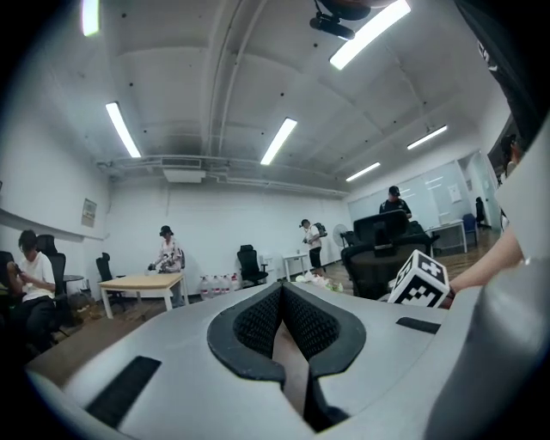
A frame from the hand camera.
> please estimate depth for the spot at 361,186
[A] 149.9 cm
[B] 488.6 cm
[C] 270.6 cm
B
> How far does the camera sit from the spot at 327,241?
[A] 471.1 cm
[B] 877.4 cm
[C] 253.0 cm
A
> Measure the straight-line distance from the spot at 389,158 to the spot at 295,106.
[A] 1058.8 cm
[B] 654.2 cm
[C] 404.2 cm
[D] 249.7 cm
C
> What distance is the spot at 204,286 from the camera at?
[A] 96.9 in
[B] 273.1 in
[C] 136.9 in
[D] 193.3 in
A
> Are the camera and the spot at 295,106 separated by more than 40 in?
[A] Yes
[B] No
A
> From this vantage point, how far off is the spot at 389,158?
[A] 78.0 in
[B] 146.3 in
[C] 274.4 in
B
